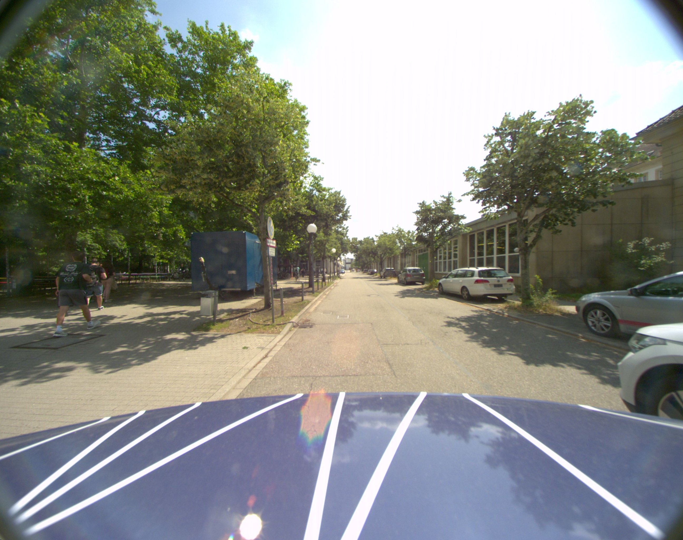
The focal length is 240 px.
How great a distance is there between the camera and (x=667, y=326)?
3756 millimetres

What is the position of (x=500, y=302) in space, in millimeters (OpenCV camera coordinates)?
(6939, 1328, 10565)

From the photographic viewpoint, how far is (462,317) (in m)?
7.97

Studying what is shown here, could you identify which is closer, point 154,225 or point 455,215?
point 154,225

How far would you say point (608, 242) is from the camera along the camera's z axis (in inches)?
440

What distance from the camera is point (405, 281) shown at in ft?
72.3

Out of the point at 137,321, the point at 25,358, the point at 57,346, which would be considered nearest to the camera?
the point at 25,358

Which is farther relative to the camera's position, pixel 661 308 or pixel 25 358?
pixel 25 358

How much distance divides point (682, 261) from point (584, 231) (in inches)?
167

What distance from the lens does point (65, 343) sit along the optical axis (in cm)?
516

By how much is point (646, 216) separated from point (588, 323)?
11.3 meters

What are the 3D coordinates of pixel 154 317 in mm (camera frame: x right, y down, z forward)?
(-5996, 1426, 7638)

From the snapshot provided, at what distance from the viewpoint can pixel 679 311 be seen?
367 cm

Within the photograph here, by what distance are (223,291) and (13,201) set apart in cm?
666

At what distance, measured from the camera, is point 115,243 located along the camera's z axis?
1975 centimetres

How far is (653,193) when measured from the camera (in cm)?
1106

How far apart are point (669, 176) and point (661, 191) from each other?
871 mm

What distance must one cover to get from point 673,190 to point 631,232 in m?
2.59

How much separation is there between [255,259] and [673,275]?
63.6 ft

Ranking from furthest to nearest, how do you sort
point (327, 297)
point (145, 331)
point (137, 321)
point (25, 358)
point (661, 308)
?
1. point (327, 297)
2. point (137, 321)
3. point (145, 331)
4. point (25, 358)
5. point (661, 308)

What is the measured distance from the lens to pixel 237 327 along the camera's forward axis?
683 centimetres

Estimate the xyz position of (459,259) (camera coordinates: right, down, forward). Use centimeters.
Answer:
(993, -117, 2041)

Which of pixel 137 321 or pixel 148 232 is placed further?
pixel 148 232
